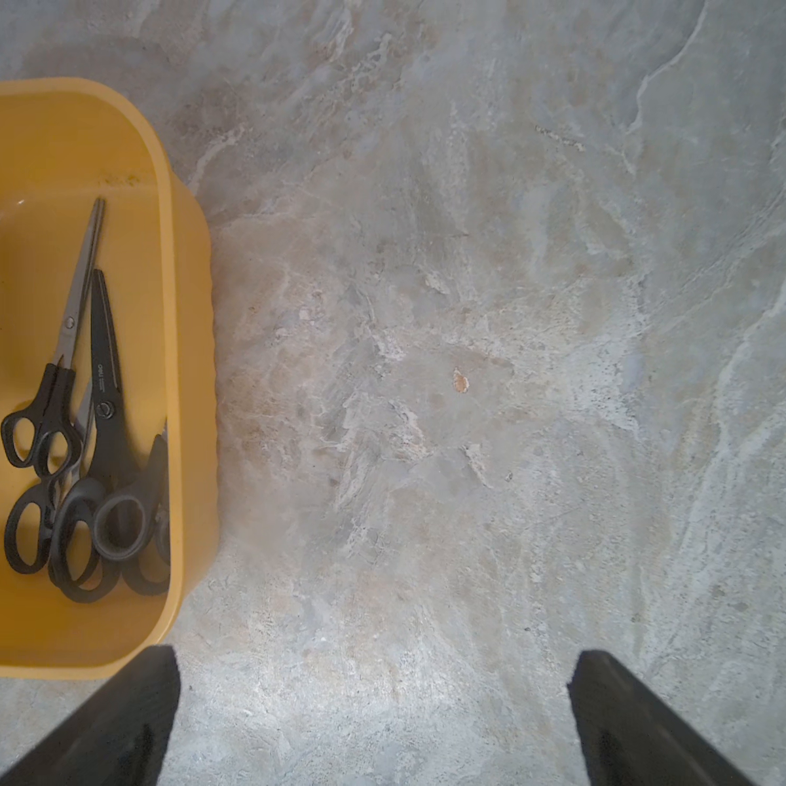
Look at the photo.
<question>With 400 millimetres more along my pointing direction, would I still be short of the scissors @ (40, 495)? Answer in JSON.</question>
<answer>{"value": false}</answer>
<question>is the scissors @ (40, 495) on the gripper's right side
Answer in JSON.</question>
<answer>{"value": false}</answer>
